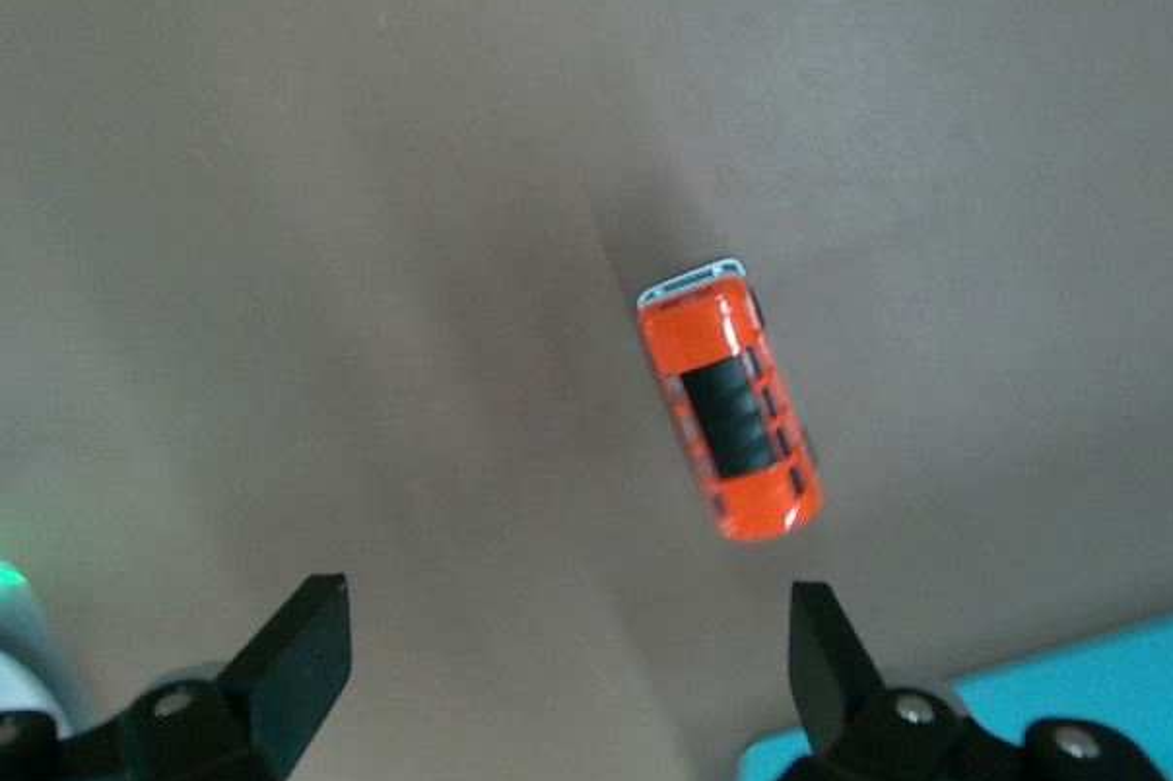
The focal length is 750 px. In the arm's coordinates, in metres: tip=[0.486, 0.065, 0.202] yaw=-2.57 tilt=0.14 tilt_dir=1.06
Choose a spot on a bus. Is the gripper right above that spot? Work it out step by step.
Bus: pixel (731, 420)
Where the gripper would land: (653, 371)
Gap right in the image: about 0.037 m
Gap up in the image: about -0.007 m
Image right, in the arm's axes = (cos(yaw), sin(yaw)) = (cos(-2.57), sin(-2.57)) = (-0.841, -0.541)
Image up, in the arm's axes = (-sin(yaw), cos(yaw)) = (0.541, -0.841)
Move = gap right * image right + gap up * image up = 0.037 * (-0.841, -0.541) + (-0.007) * (0.541, -0.841) = (-0.035, -0.014) m
Goal = tip + move = (0.486, 0.065) + (-0.035, -0.014) = (0.451, 0.051) m
Distance to move = sqrt((-0.035)^2 + (-0.014)^2) = 0.038 m
Lined up (within 0.02 m)? 0.038 >= 0.02, so no
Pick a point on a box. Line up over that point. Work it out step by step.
Box: pixel (1086, 665)
Where the gripper would land: (653, 371)
Gap right in the image: about 0.208 m
Gap up in the image: about -0.139 m
Image right, in the arm's axes = (cos(yaw), sin(yaw)) = (cos(-2.57), sin(-2.57)) = (-0.841, -0.541)
Image up, in the arm's axes = (-sin(yaw), cos(yaw)) = (0.541, -0.841)
Move = gap right * image right + gap up * image up = 0.208 * (-0.841, -0.541) + (-0.139) * (0.541, -0.841) = (-0.250, 0.004) m
Goal = tip + move = (0.486, 0.065) + (-0.250, 0.004) = (0.236, 0.069) m
Distance to move = sqrt((-0.250)^2 + 0.004^2) = 0.250 m
Already lined up (within 0.02 m)? 0.250 >= 0.02, so no
